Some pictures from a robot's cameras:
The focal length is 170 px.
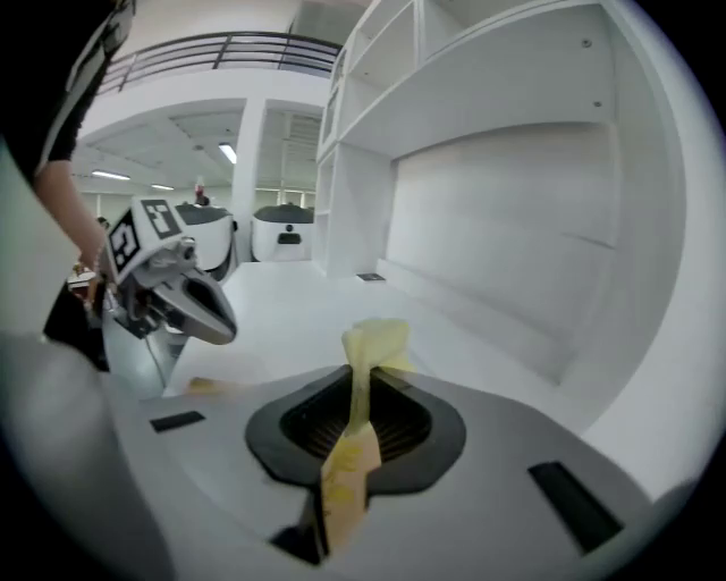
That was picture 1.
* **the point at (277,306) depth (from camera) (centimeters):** 40.3
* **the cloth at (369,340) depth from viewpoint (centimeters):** 10.5
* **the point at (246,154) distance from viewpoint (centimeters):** 131.9
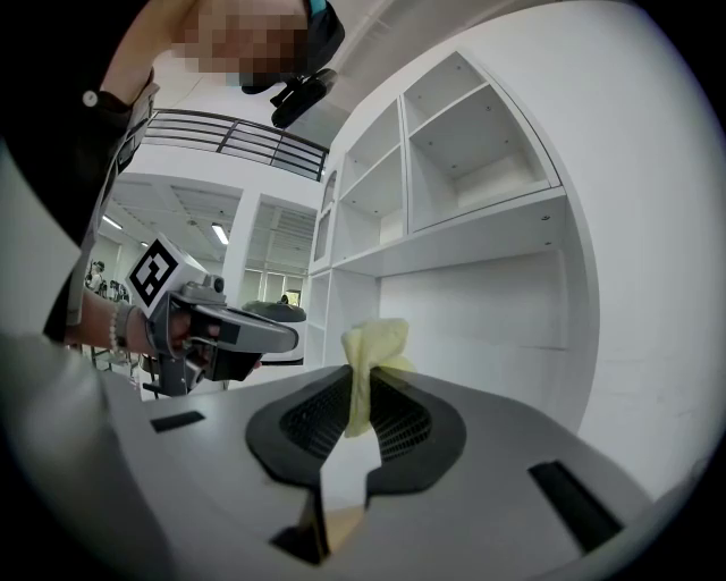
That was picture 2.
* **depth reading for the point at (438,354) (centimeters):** 52.0
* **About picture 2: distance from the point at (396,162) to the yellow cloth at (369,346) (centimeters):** 59.2
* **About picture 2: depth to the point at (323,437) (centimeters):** 7.2
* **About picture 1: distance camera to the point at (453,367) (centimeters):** 25.3
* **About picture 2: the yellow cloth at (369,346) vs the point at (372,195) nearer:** yellow cloth at (369,346)
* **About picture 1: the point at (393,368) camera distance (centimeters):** 10.1
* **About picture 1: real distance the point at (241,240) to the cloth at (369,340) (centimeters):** 199.0
